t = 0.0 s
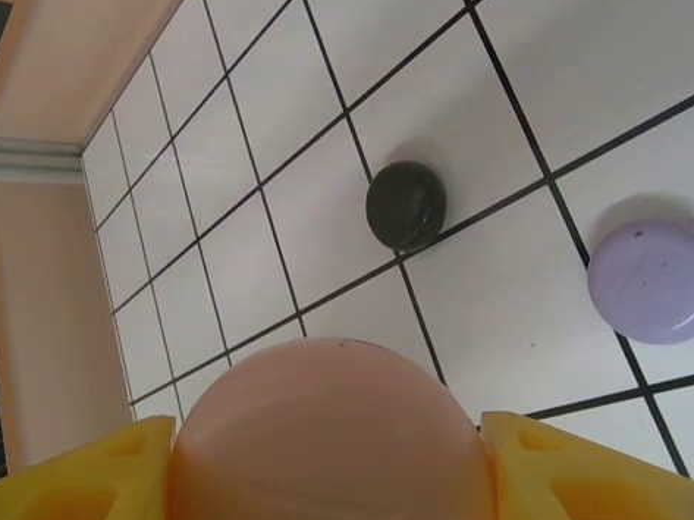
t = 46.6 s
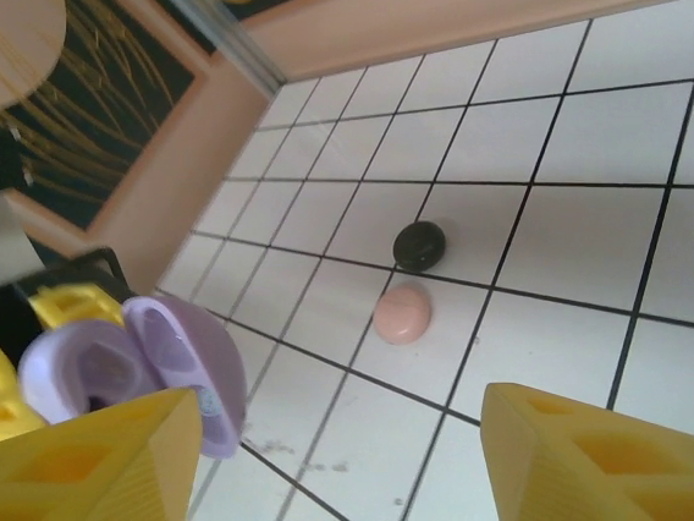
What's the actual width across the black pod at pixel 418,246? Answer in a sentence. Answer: A gripper closing on the black pod at pixel 418,246 needs an opening of about 4.8 centimetres.
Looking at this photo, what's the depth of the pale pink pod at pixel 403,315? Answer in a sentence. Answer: Judging by eye, the pale pink pod at pixel 403,315 is 39.3 centimetres from the camera.
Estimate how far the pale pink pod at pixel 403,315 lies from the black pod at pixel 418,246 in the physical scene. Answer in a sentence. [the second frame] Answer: The straight-line distance between the black pod at pixel 418,246 and the pale pink pod at pixel 403,315 is 6.6 centimetres.
